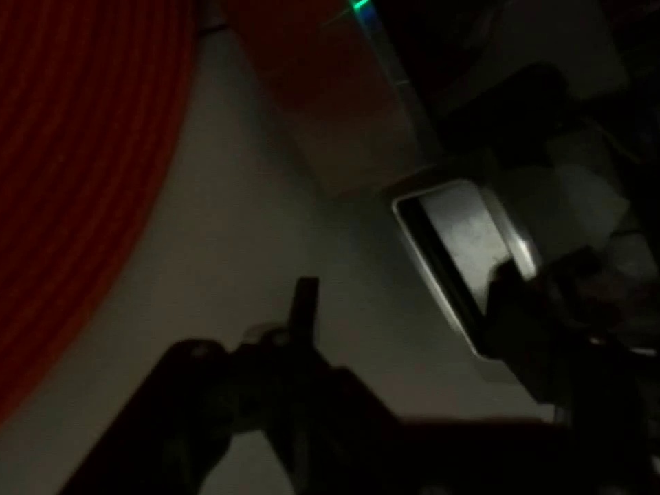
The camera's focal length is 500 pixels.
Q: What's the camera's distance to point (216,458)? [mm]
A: Point (216,458) sits about 114 millimeters away.
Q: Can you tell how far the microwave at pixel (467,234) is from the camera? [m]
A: The microwave at pixel (467,234) sits about 0.152 meters away.
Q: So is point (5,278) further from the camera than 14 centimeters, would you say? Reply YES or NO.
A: NO
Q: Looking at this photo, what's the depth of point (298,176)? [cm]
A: Close to 17.9 centimeters.
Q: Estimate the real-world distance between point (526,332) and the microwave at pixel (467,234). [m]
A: That's roughly 0.033 meters.
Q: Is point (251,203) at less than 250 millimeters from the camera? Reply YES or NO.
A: YES
